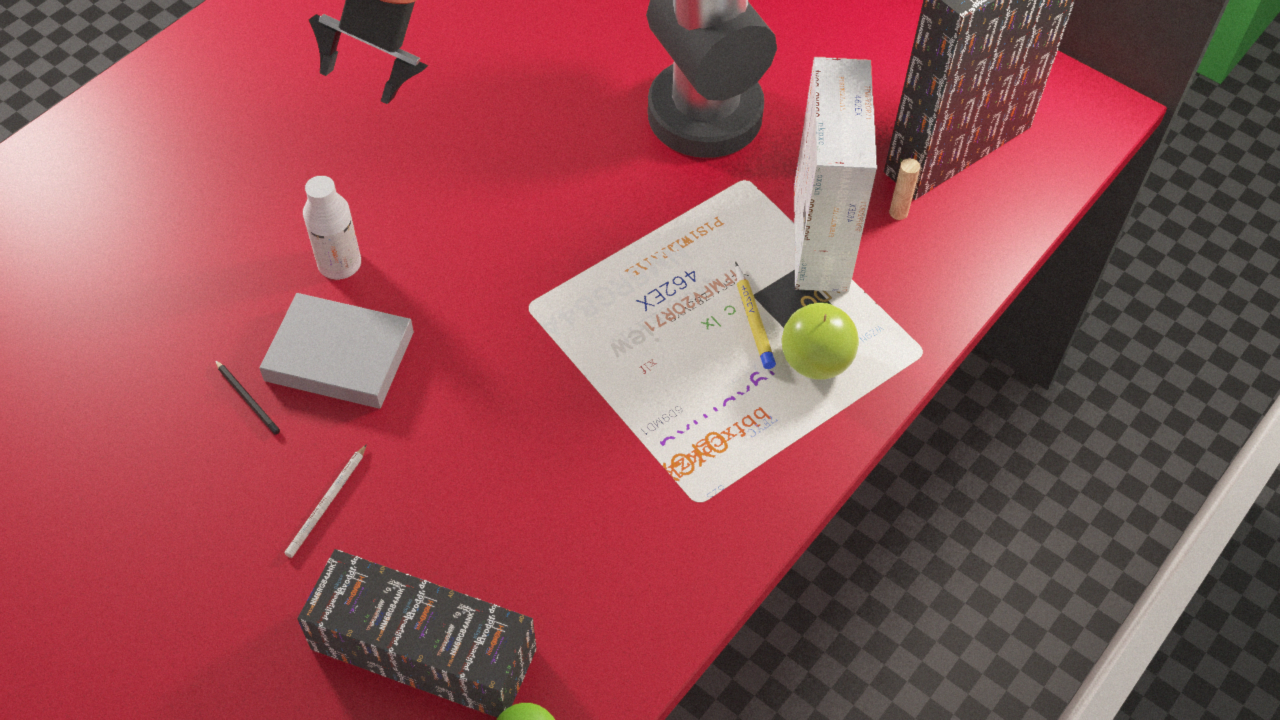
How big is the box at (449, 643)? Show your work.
True size ≈ 20.6 cm
Edges: (311, 593), (526, 671)
Apparent size = √((526 − 311)² + (671 − 593)²) = 229 px
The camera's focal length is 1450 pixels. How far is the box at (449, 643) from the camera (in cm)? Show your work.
Depth = focal length × true size ÷ apparent size = 1450 × 20.6 ÷ 229 = 130.4 cm
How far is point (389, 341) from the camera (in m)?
1.524
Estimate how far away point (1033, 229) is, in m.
1.654
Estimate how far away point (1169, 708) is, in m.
1.992
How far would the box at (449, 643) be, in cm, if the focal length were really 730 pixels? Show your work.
Depth = focal length × true size ÷ apparent size = 730 × 20.6 ÷ 229 = 65.7 cm
